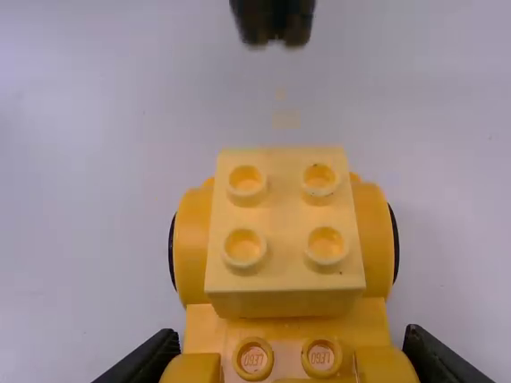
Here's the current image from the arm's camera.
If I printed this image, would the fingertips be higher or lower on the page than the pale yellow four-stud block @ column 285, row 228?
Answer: lower
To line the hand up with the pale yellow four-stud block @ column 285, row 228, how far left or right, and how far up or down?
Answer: left by 0.001 m, then up by 0.037 m
